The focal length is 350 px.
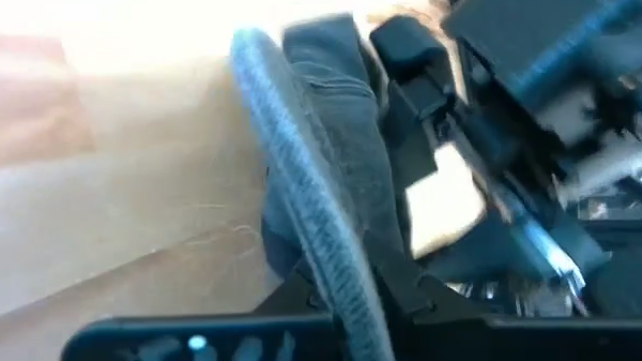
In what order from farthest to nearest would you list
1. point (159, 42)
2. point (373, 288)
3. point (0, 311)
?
1. point (159, 42)
2. point (0, 311)
3. point (373, 288)

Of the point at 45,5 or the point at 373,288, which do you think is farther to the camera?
the point at 45,5

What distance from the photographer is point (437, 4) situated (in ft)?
1.46

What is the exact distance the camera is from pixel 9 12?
0.12m

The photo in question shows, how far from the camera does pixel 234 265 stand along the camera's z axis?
0.19 m

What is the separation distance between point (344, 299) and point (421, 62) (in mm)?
136

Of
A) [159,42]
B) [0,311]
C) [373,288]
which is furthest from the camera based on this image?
[159,42]

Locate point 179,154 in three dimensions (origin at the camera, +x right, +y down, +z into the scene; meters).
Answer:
(-0.070, -0.013, 0.171)

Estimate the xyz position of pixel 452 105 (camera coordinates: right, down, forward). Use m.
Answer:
(0.061, -0.035, 0.160)

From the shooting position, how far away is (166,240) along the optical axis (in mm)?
164

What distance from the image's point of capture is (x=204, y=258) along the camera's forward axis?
179 millimetres

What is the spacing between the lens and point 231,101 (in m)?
0.20

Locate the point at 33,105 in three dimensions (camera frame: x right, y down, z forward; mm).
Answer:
(-106, -28, 127)

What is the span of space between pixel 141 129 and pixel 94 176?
2.9 centimetres

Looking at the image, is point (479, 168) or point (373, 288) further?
point (479, 168)

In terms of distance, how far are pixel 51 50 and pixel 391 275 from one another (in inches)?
5.89

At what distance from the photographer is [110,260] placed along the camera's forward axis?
145mm

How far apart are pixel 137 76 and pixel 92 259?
8.2cm

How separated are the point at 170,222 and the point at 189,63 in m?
0.08

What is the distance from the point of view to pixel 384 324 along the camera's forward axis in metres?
0.07

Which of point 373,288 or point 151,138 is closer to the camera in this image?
point 373,288

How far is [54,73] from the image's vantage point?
0.435ft
